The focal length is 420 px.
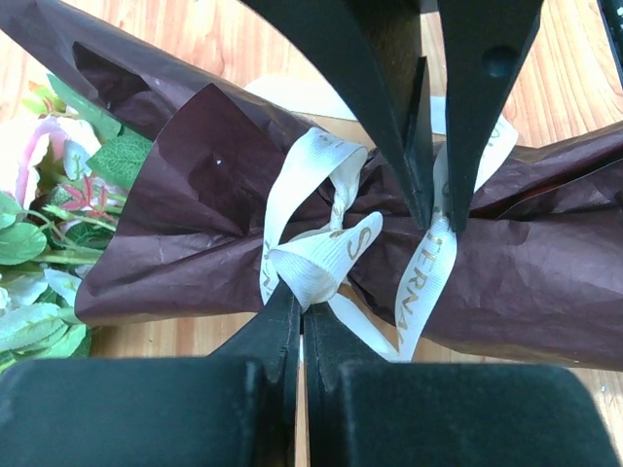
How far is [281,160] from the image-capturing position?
0.623 feet

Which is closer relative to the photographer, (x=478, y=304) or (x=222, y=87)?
(x=478, y=304)

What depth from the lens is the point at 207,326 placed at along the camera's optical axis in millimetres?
268

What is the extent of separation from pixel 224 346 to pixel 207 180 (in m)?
0.117

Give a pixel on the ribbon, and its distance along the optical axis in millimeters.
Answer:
(319,258), 96 millimeters

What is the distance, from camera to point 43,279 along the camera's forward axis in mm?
247

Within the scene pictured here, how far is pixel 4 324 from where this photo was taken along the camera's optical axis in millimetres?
224

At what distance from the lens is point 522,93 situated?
0.240 m

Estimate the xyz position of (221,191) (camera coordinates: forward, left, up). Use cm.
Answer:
(19.6, 4.2, 2.0)

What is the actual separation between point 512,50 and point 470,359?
161 millimetres

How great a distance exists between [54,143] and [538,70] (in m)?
0.294

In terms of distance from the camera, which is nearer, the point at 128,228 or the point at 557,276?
the point at 557,276

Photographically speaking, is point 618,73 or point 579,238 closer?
point 579,238

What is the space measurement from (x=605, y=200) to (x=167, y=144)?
0.180 metres

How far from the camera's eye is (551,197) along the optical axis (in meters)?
0.170

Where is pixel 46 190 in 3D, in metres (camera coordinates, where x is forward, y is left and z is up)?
(0.258, 0.166, 0.027)

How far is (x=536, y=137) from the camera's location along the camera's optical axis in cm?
23.0

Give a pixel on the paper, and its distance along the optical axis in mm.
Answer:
(568,262), 155 mm

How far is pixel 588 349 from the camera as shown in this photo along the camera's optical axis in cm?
15.9
